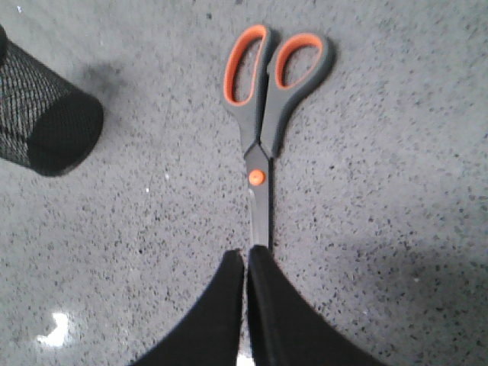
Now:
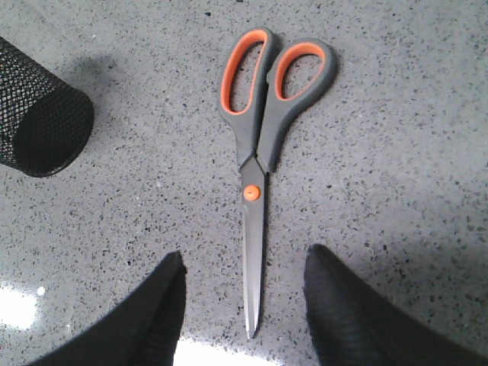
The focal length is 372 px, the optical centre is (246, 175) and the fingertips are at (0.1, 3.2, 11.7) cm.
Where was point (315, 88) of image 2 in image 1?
[314, 75]
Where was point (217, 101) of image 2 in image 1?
[220, 95]
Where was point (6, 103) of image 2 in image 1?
[20, 103]
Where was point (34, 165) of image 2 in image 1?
[48, 166]
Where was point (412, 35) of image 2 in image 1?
[405, 21]
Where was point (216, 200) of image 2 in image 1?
[222, 187]
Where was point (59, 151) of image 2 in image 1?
[71, 151]
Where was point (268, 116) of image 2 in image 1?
[270, 104]
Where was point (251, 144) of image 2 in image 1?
[255, 132]
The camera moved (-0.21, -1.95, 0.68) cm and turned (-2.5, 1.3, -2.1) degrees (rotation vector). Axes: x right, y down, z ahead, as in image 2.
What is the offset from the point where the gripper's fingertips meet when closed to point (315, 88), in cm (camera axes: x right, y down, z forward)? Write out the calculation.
Match in image 1: (314, 75)
Lens distortion: small
With the camera's turn undone = (314, 75) rotated by (2.5, -1.3, 2.1) degrees = (310, 60)
Disparity in y = 60 - 88 = -28 px
Pixels from centre = 60 - 175 = -115 px
Depth = (focal length · move down - pixels from centre · move ahead) / disparity = (372 · (-1.95) - (-115) · 0.68) / (-28) = (-725.4 - (-78.2)) / (-28) = -647.2 / (-28) = 23.1 cm
Right of the camera = (x - centre x) · depth / focal length = (315 - 246) · 23.1 / 372 = 4.3 cm
Down from the camera = (y - centre y) · depth / focal length = (88 - 175) · 23.1 / 372 = -5.4 cm
Offset = (right, down, depth) - fingertips = (4.3, -5.4, 23.1) - (0.1, 3.2, 11.7) = (4.2, -8.6, 11.4) cm
Between the fingers? no
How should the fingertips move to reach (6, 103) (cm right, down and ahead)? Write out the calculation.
Match in image 1: (20, 103)
Lens distortion: small
With the camera's turn undone = (20, 103) rotated by (2.5, -1.3, 2.1) degrees = (9, 76)
Disparity in y = 76 - 103 = -27 px
Pixels from centre = 76 - 175 = -99 px
Depth = (focal length · move down - pixels from centre · move ahead) / disparity = (372 · (-1.95) - (-99) · 0.68) / (-27) = (-725.4 - (-67.32)) / (-27) = -658.08 / (-27) = 24.4 cm
Right of the camera = (x - centre x) · depth / focal length = (6 - 246) · 24.4 / 372 = -15.7 cm
Down from the camera = (y - centre y) · depth / focal length = (103 - 175) · 24.4 / 372 = -4.7 cm
Offset = (right, down, depth) - fingertips = (-15.7, -4.7, 24.4) - (0.1, 3.2, 11.7) = (-15.8, -7.9, 12.7) cm
Between the fingers? no
